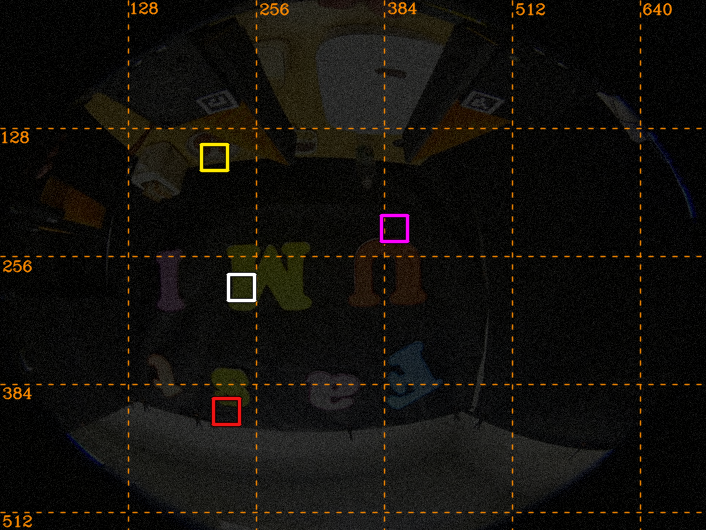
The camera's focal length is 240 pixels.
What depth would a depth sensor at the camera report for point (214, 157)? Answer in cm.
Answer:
Approximately 64.1 cm
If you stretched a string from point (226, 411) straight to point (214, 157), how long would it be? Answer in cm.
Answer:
Approximately 121.1 cm
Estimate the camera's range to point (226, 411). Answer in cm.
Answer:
Approximately 75.8 cm
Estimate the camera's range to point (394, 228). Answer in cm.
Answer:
Approximately 91.2 cm
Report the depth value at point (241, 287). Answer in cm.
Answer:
Approximately 84.0 cm
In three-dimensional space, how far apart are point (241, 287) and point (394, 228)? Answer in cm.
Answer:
Approximately 65.9 cm
